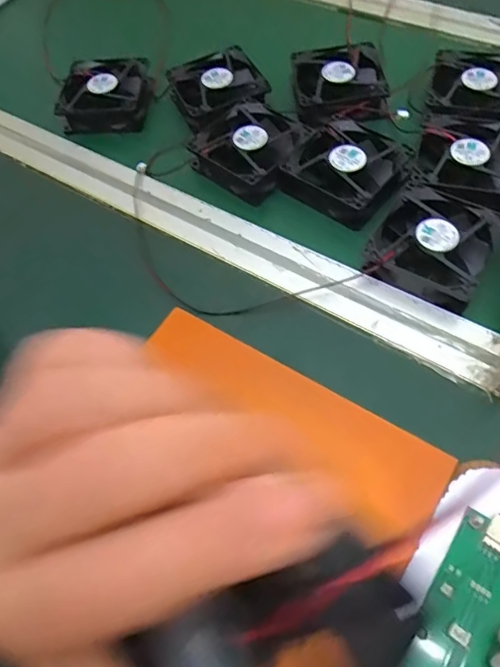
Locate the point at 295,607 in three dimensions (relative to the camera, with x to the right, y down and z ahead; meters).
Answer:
(0.011, 0.067, 0.120)

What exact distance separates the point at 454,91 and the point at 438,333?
228 mm

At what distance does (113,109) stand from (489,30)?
38.0cm

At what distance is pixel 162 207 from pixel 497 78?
1.006 ft

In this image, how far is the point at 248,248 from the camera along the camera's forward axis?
1.270 ft

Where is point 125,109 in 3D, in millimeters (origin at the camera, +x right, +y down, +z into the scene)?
(-117, -211, 465)

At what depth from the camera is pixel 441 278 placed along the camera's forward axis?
1.134 ft

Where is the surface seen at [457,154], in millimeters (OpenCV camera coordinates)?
(162, -140, 384)

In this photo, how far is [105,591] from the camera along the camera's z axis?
9.0cm

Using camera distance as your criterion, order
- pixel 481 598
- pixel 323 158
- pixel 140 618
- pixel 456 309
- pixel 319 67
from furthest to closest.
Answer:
1. pixel 319 67
2. pixel 323 158
3. pixel 456 309
4. pixel 481 598
5. pixel 140 618

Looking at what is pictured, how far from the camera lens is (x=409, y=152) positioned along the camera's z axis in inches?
15.48

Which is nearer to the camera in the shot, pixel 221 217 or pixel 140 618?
pixel 140 618

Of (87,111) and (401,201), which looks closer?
(401,201)

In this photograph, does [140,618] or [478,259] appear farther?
[478,259]

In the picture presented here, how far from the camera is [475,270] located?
1.162ft

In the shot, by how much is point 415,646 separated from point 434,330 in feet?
0.621

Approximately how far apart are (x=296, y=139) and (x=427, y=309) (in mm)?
182

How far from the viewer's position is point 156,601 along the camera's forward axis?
0.298 ft

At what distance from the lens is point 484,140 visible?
0.391 m

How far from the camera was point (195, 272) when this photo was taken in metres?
0.364

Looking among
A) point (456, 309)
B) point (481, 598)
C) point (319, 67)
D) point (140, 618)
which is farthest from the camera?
point (319, 67)

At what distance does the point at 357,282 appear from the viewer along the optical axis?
0.356 meters
